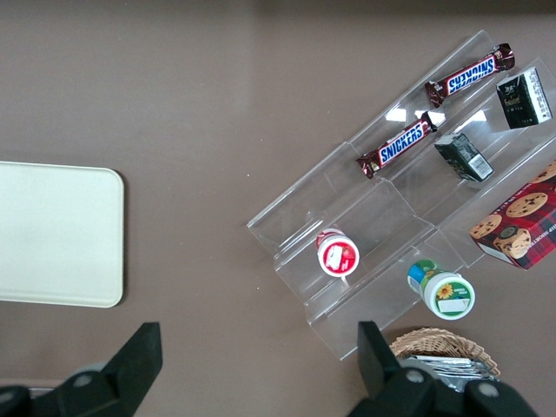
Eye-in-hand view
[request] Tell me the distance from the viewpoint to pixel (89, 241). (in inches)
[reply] ~24.7 in
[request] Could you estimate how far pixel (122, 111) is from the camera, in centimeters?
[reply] ~60.0 cm
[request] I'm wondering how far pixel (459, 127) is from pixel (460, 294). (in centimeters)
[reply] ~31.2 cm
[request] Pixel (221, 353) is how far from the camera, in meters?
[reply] ~0.650 m
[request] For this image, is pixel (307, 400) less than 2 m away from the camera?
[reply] yes
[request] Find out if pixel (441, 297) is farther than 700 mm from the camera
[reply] no
